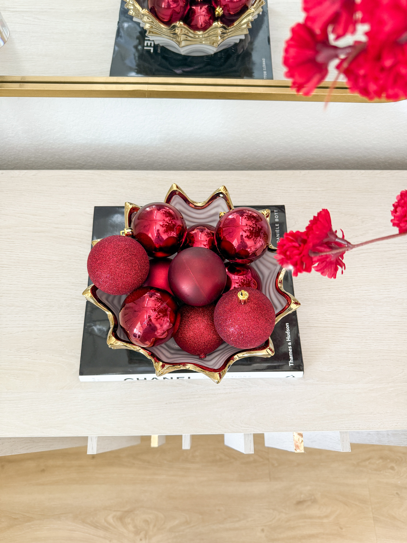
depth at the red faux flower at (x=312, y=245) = 40.0 cm
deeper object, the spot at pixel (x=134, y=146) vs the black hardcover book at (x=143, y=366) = the spot at pixel (x=134, y=146)
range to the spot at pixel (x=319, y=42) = 28.6 cm
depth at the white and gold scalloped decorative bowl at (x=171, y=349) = 58.2 cm
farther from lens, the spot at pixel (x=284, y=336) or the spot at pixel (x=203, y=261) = the spot at pixel (x=284, y=336)
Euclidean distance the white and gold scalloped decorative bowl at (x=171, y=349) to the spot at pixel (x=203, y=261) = 12.7 cm
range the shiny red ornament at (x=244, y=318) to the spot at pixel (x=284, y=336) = 18.0 cm
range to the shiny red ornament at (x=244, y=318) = 50.8 cm
